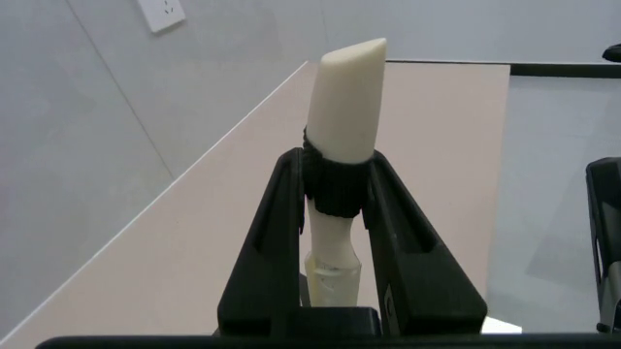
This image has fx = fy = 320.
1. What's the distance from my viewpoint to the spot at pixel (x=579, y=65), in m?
2.026 m.
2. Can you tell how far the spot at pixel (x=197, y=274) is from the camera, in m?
0.488 m.
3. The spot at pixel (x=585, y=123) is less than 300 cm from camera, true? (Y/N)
Y.
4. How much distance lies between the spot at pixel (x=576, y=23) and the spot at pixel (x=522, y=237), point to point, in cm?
147.7 cm.
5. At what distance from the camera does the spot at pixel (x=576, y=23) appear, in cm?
188.7 cm.
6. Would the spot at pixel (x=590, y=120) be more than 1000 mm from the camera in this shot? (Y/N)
Y.
